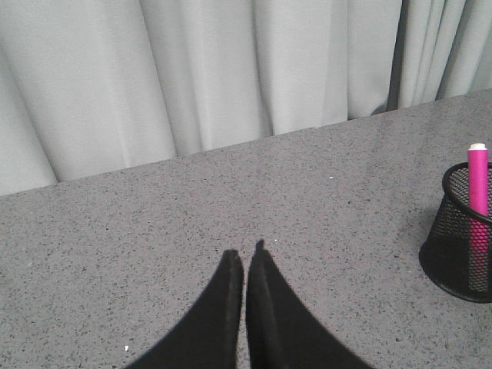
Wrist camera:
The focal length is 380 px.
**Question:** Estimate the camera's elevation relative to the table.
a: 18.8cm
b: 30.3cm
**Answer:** b

